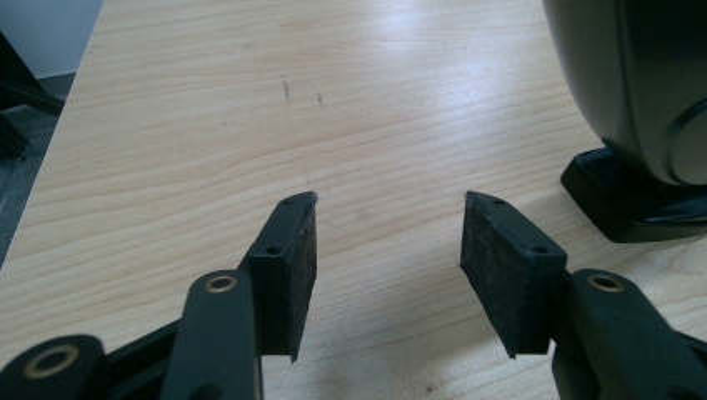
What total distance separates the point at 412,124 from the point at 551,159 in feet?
0.263

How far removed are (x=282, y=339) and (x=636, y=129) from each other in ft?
0.380

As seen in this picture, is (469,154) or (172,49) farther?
(172,49)

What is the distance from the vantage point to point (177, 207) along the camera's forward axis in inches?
7.39

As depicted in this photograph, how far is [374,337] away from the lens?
0.463 ft

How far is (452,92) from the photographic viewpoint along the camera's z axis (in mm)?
242

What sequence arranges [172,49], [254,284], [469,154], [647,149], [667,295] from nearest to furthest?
1. [254,284]
2. [647,149]
3. [667,295]
4. [469,154]
5. [172,49]

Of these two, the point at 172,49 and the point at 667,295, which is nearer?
the point at 667,295

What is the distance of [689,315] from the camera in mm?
141

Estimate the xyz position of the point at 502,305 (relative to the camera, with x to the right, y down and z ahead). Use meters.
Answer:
(0.035, 0.025, 0.085)

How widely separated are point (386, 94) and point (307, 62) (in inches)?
2.82

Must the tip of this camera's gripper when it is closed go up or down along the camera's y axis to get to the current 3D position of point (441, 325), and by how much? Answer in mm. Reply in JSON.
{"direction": "down", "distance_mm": 42}

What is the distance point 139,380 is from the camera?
0.061 metres

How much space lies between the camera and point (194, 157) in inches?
8.30

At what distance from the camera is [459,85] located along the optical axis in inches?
9.72

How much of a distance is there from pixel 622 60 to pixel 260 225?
0.151 m

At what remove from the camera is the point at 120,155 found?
0.705 ft

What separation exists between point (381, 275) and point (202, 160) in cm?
12.4

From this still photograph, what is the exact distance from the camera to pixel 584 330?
6.1 centimetres

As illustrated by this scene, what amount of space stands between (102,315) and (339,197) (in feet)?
0.381

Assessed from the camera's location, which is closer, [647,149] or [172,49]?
[647,149]

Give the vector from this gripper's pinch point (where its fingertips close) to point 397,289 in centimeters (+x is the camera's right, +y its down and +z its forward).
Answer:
(0.9, 3.0, 4.0)

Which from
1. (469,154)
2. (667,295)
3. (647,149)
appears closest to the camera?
(647,149)

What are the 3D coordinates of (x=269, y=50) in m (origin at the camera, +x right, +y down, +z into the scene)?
(-0.067, -0.119, 0.287)

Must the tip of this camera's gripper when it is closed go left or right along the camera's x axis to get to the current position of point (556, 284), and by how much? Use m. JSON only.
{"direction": "right", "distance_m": 0.031}

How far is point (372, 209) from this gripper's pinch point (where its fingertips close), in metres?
0.068

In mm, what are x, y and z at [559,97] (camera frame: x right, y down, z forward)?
(134, -67, 234)
